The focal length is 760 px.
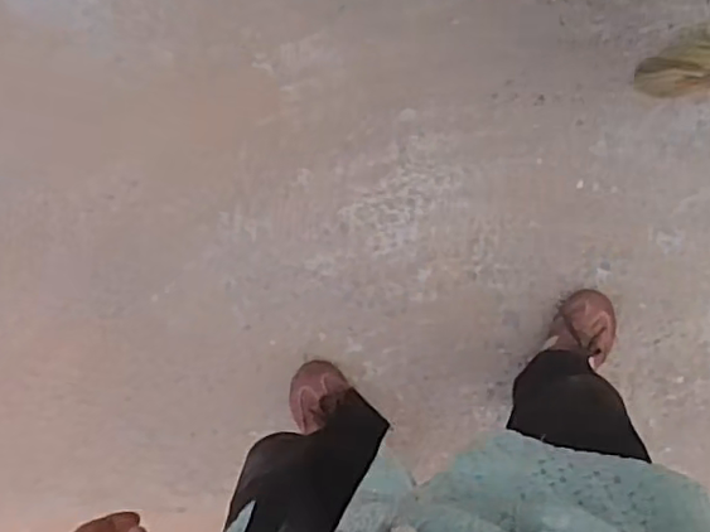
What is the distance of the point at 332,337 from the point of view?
3.856 ft

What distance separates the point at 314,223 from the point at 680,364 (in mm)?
606

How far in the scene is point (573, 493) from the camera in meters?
0.558

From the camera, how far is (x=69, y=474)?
1243 mm

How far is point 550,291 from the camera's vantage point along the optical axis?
3.688 ft

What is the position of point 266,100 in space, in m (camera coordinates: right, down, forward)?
(-0.121, -0.240, 1.136)

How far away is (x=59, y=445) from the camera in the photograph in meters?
1.237

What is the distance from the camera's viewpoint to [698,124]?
1074 mm

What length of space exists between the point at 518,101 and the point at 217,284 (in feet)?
1.739

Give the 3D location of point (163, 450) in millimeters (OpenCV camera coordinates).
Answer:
(-291, 291, 1225)

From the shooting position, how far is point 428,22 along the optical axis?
111.4cm

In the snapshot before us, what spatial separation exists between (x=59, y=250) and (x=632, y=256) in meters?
0.860

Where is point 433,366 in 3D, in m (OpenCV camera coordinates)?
(0.125, 0.155, 1.152)

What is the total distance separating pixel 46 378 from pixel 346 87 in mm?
636

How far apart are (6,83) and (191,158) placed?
0.908 feet

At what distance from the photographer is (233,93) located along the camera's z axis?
1140 mm

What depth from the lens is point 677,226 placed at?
1.097 m

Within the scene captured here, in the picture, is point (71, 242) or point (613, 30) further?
point (71, 242)

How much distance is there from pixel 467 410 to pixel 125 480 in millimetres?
547
